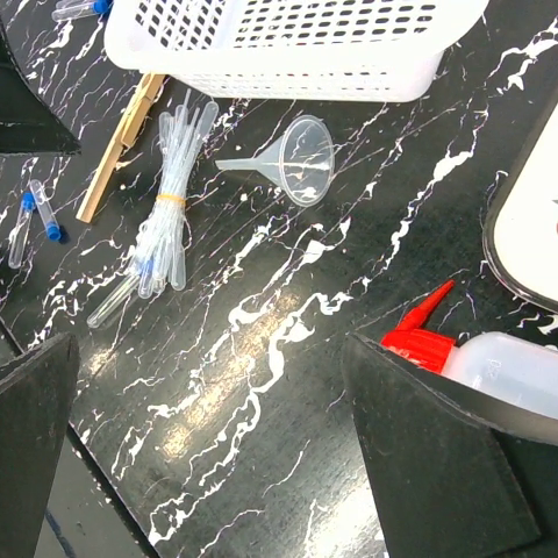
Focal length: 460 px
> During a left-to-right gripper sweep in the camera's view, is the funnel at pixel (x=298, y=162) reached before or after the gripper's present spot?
After.
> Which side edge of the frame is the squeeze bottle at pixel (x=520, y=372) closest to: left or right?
Right.
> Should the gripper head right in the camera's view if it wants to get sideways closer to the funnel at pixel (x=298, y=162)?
Yes.
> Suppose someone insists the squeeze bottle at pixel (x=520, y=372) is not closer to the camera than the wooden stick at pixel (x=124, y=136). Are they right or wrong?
Wrong.
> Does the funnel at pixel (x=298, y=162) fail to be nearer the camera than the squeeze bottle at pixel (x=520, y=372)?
Yes.
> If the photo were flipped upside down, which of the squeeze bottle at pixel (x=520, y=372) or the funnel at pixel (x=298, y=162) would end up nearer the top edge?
The squeeze bottle.
